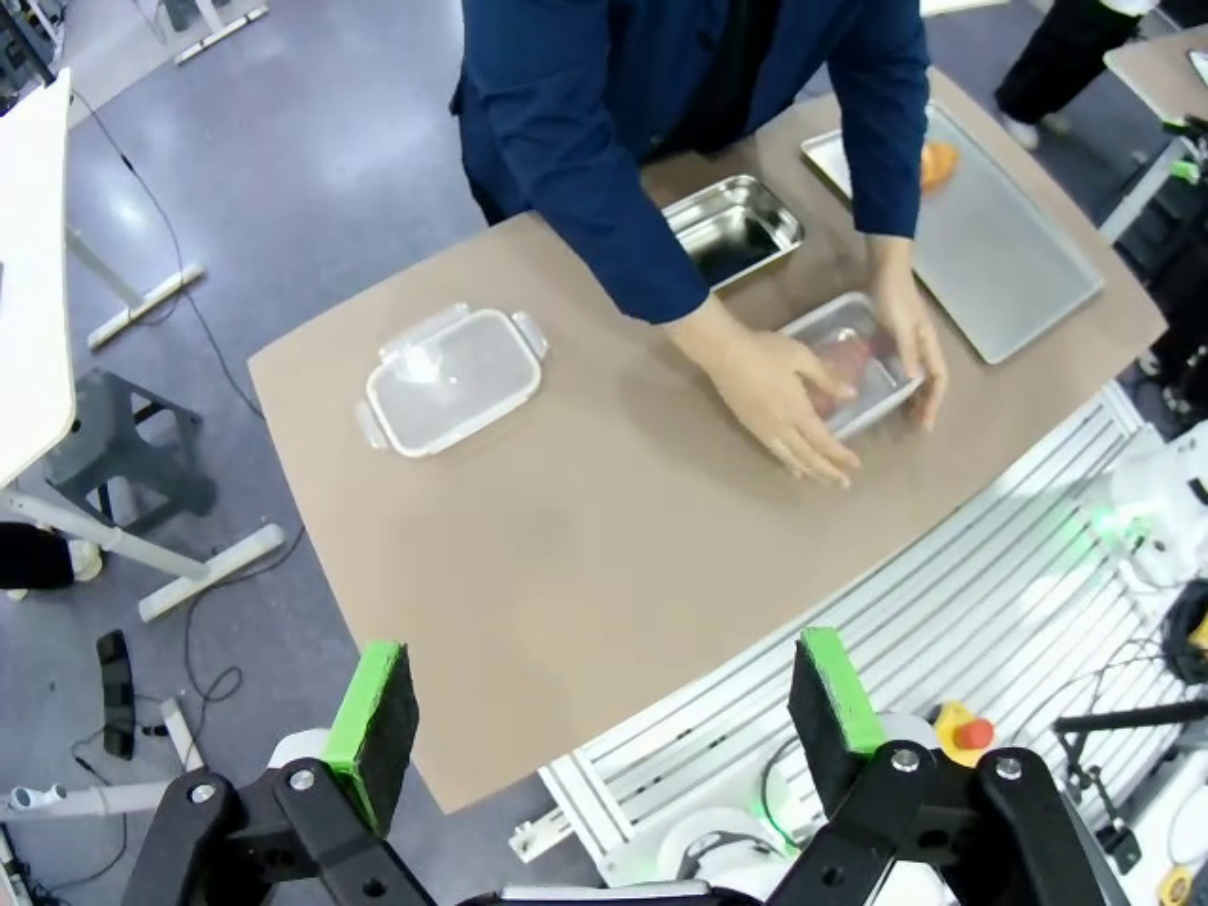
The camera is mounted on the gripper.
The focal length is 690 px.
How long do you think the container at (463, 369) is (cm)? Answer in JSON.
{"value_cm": 23.1}
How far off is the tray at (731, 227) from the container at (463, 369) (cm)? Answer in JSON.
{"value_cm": 38.5}
